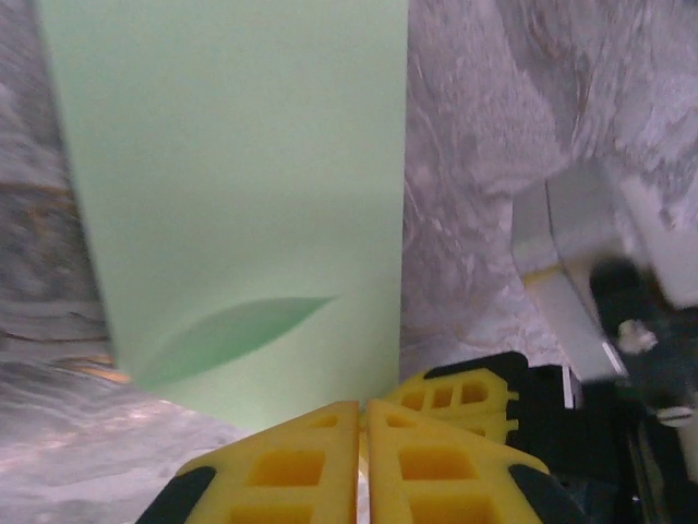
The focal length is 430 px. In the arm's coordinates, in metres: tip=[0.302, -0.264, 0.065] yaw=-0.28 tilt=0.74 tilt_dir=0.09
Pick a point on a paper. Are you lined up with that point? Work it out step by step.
Paper: at (241, 164)
Spot straight below the gripper: (254, 353)
Error right in the picture ≈ -0.001 m
Error up in the picture ≈ 0.056 m
Picture right, in the arm's axes = (cos(yaw), sin(yaw)) = (cos(-0.28), sin(-0.28)) = (0.961, -0.276)
Picture up, in the arm's axes = (-sin(yaw), cos(yaw)) = (0.276, 0.961)
Move = error right × picture right + error up × picture up = -0.001 × (0.961, -0.276) + 0.056 × (0.276, 0.961) = (0.014, 0.054) m
Target = tip + move = (0.302, -0.264) + (0.014, 0.054) = (0.316, -0.210) m
Distance to move = √(0.014² + 0.054²) = 0.056 m
Lined up (within 0.02 m)? 0.056 ≥ 0.02, so no
